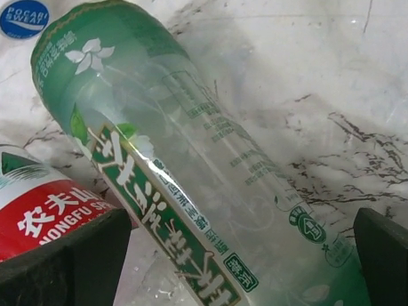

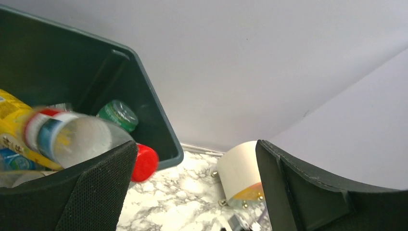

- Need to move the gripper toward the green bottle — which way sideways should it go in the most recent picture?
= left
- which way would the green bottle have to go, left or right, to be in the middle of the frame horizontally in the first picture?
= left
